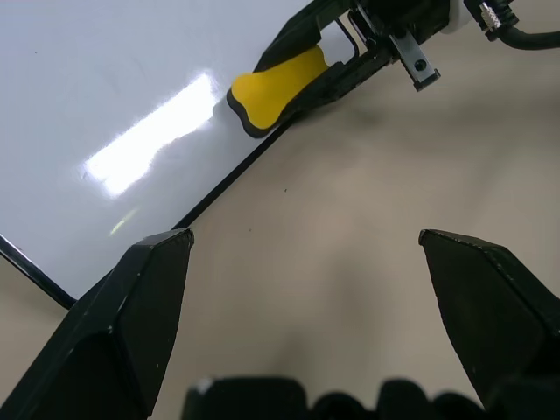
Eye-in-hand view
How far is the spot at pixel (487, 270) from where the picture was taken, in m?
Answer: The camera is 0.072 metres from the spot at pixel (487, 270).
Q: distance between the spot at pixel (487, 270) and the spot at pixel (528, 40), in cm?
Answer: Close to 14.5 centimetres.
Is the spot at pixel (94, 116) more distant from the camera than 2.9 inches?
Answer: yep
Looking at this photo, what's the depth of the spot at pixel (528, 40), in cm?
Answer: It's about 15.8 centimetres away.
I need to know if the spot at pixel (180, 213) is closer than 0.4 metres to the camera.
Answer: yep
